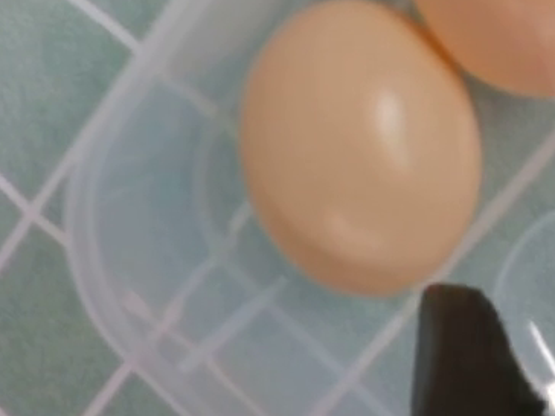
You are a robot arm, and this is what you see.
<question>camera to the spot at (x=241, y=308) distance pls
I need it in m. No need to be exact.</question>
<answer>0.21 m</answer>
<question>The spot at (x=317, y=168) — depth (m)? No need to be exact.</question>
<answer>0.15 m</answer>
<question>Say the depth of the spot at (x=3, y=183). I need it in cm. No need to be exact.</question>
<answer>22 cm</answer>
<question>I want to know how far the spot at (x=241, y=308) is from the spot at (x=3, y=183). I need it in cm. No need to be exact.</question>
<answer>7 cm</answer>
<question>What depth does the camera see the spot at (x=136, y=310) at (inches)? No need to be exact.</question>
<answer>8 in</answer>
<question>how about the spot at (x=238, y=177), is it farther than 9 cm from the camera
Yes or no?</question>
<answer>yes</answer>
